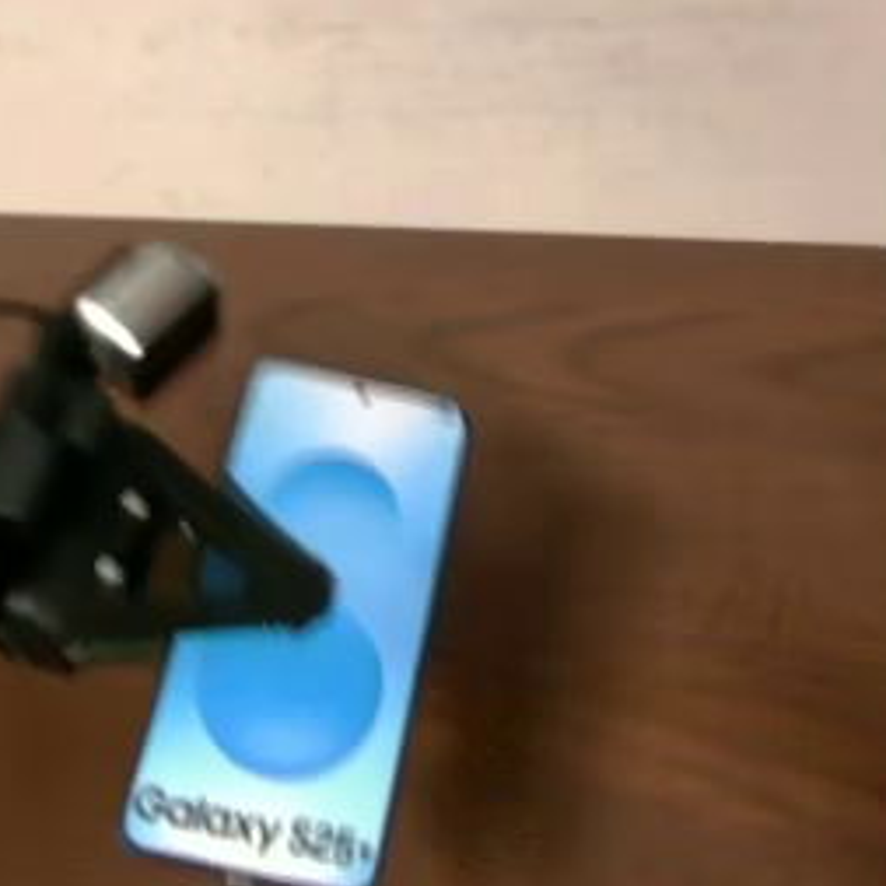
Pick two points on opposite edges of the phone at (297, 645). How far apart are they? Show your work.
Real size ≈ 15.3 cm
Edge pixels: (243, 875), (360, 381)
Size in pixels = √((360 − 243)² + (875 − 381)²) = 508 px
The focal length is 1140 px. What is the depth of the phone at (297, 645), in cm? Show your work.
Distance = focal length × real size ÷ size in pixels = 1140 × 15.3 ÷ 508 = 34.3 cm
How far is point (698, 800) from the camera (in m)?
0.437
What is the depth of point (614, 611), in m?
0.506
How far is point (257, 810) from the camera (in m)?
0.314
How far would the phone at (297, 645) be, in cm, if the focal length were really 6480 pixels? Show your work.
Distance = focal length × real size ÷ size in pixels = 6480 × 15.3 ÷ 508 = 195.2 cm
